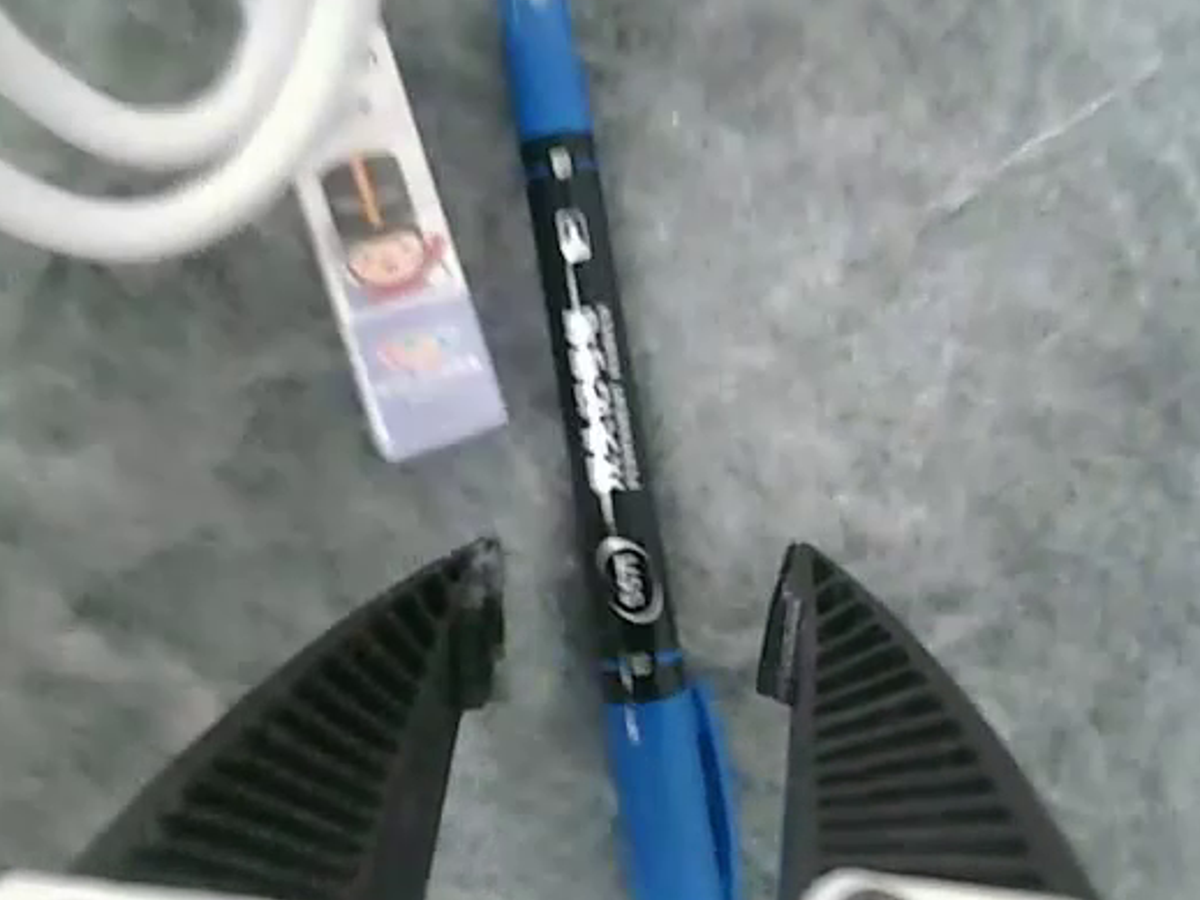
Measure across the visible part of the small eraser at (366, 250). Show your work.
Real size: about 1.7 cm
Edges: (320, 265), (446, 226)
Apparent size = sqrt((446 - 320)^2 + (265 - 226)^2) = 132 px
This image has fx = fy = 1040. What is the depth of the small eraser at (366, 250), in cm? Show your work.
Depth = focal length * real size / apparent size = 1040 * 1.7 / 132 = 13.4 cm
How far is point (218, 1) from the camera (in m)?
0.147
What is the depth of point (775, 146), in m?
0.152
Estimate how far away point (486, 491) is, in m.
0.145
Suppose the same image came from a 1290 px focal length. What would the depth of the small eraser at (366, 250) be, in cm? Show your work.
Depth = focal length * real size / apparent size = 1290 * 1.7 / 132 = 16.6 cm
